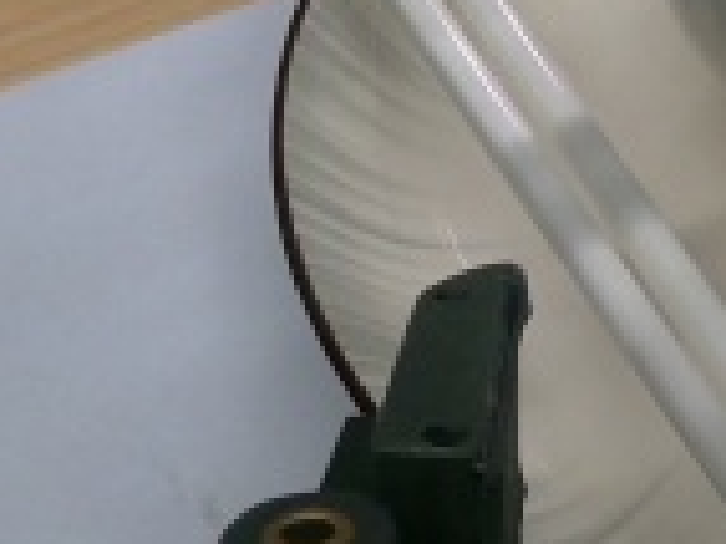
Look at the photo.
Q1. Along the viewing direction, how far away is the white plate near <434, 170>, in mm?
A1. 167 mm.

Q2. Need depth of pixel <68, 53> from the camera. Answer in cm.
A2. I'd say 25 cm.

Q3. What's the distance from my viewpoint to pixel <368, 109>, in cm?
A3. It's about 17 cm away.

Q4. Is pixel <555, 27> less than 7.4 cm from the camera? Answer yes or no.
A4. No

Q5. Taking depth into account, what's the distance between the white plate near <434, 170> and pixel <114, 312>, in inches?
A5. Looks like 2 in.

